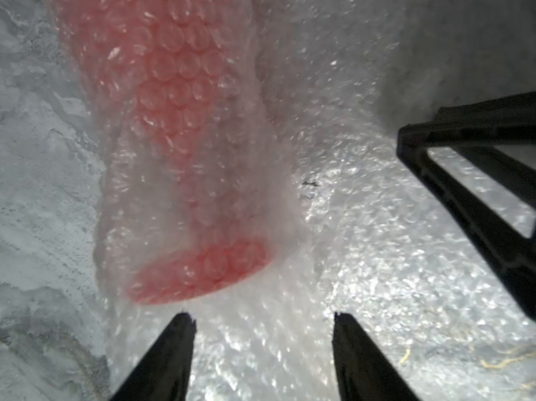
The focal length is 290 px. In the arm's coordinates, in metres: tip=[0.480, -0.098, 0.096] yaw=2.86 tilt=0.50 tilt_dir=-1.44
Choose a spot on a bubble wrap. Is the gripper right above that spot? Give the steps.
Bubble wrap: pixel (113, 4)
Going straight down, the gripper lands at: (294, 259)
Gap right in the picture ≈ -0.064 m
Gap up in the picture ≈ 0.115 m
Picture right, in the arm's axes = (cos(yaw), sin(yaw)) = (cos(2.86), sin(2.86)) = (-0.961, 0.278)
Picture up, in the arm's axes = (-sin(yaw), cos(yaw)) = (-0.278, -0.961)
Move = gap right * picture right + gap up * picture up = -0.064 * (-0.961, 0.278) + 0.115 * (-0.278, -0.961) = (0.030, -0.128) m
New position = tip + move = (0.480, -0.098) + (0.030, -0.128) = (0.510, -0.226) m
Distance to move = sqrt(0.030^2 + (-0.128)^2) = 0.131 m
Lined up (within 0.02 m)? 0.131 >= 0.02, so no
